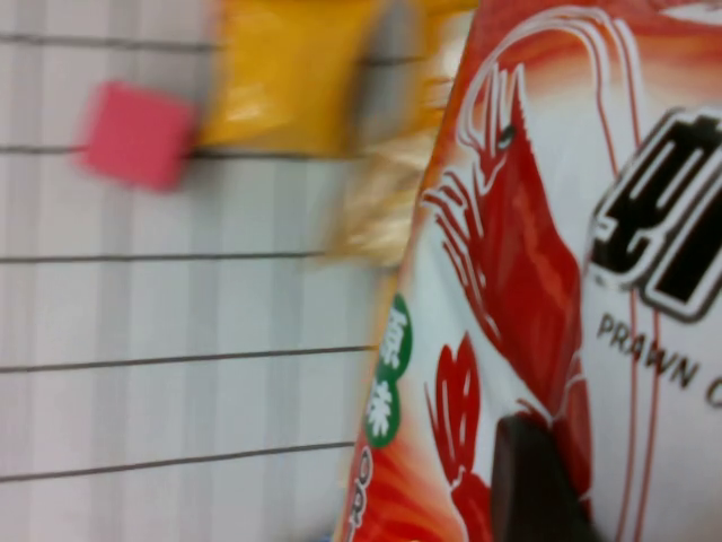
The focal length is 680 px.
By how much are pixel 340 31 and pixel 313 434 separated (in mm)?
198

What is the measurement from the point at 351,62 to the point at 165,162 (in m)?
0.102

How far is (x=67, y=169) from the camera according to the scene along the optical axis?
0.316 meters

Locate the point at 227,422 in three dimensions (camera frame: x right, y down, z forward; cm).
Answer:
(-6.5, 6.7, 33.7)

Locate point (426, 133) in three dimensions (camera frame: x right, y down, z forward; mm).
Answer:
(35, -79, 355)

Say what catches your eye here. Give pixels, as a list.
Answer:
- red snack bag (542, 226)

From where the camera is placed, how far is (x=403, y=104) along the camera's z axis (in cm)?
35.4

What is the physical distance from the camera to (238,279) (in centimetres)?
33.7

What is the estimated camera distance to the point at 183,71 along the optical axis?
1.084 ft

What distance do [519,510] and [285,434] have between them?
0.883 feet

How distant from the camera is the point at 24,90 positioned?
0.314m

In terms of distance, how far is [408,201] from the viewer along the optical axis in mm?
354

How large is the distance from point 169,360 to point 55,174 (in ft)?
0.328

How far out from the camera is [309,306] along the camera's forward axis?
1.137 feet

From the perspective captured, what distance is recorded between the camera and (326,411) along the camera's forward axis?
35.0cm
